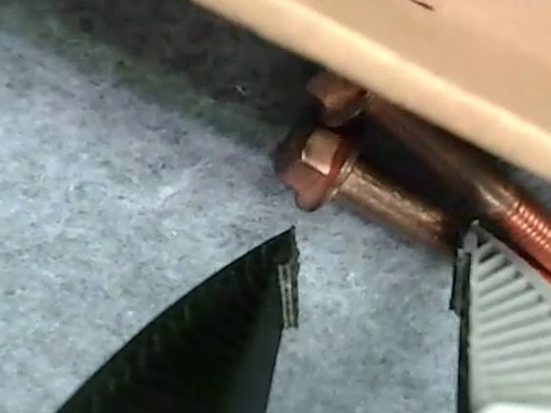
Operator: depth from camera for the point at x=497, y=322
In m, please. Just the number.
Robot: 0.095
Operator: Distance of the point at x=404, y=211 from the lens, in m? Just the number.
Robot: 0.110
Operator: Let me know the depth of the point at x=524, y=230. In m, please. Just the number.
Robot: 0.108
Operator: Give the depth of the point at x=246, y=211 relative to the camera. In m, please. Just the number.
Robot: 0.118
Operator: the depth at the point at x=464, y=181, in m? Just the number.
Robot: 0.105
